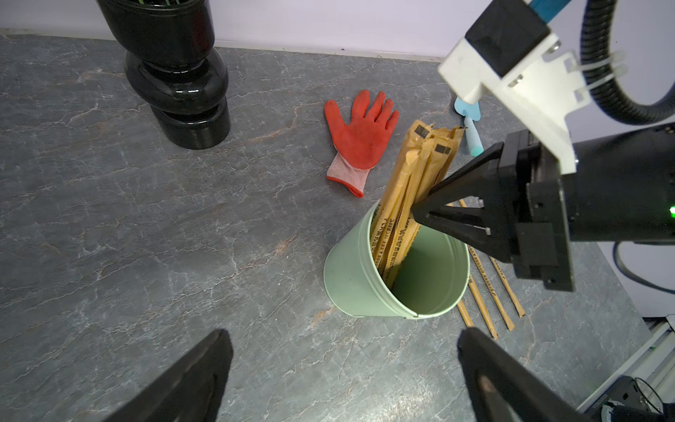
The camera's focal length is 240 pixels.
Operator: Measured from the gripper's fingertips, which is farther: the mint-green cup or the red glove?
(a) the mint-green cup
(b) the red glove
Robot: b
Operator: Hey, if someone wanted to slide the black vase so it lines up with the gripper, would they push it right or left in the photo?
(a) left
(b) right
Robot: b
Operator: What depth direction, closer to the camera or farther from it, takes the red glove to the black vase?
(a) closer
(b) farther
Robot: a
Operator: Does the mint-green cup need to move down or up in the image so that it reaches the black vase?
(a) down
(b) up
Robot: b
